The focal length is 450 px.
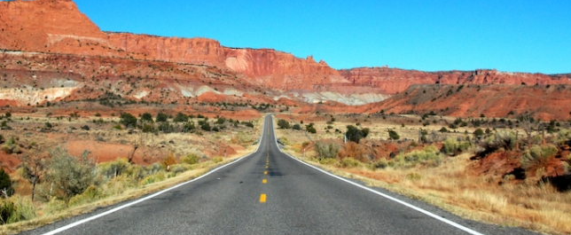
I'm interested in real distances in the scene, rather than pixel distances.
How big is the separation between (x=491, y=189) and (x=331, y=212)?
913 cm

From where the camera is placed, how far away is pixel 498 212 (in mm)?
8974

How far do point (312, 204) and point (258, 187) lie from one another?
413 cm

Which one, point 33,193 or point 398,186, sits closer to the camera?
point 398,186

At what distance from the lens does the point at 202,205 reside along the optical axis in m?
9.55

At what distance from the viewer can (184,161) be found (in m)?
32.7

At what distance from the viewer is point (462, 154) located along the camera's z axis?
2424cm

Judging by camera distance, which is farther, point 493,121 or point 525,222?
point 493,121

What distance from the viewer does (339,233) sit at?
649 centimetres

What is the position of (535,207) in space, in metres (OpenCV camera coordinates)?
(5.99, 2.17, 10.67)

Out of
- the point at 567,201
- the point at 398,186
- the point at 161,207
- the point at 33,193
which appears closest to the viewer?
the point at 161,207

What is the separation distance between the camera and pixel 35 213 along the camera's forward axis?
957cm

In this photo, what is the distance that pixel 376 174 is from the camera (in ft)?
67.5

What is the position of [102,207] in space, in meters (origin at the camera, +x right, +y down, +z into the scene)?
(-3.87, 1.89, 9.43)

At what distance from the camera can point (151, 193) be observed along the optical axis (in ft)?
39.5

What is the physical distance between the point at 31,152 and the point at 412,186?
3231cm

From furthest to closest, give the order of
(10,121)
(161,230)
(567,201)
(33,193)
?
(10,121) → (33,193) → (567,201) → (161,230)

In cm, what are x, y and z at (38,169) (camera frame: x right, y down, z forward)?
(-1545, 328, 2797)

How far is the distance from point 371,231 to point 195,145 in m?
43.4

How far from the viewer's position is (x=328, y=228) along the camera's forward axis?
272 inches

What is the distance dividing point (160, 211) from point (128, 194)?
369cm

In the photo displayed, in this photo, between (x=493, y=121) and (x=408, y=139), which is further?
(x=493, y=121)

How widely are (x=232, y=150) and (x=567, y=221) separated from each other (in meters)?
47.5
